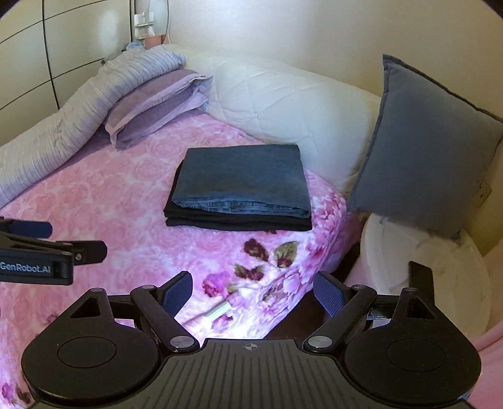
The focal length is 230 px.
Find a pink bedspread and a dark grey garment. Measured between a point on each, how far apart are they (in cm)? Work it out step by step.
Pink bedspread: pixel (110, 195), depth ≈ 49.7 cm
Dark grey garment: pixel (252, 179), depth ≈ 46.7 cm
Difference across the image ≈ 34.7 cm
Depth difference = 49.7 - 46.7 = 3.0 cm
Total distance = √(difference across the image² + depth difference²) = √(34.7² + 3.0²) = 34.8 cm
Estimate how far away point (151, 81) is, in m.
0.634
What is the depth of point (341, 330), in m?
0.062
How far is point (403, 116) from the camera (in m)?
0.359
